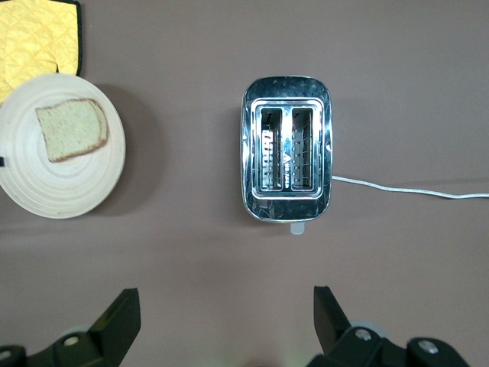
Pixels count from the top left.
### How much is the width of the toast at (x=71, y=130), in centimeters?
14.5 centimeters

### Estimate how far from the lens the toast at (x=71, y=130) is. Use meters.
0.650 meters

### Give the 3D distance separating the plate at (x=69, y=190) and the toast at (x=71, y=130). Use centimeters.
13.7 centimeters

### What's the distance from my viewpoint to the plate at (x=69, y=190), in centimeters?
66.9 centimeters

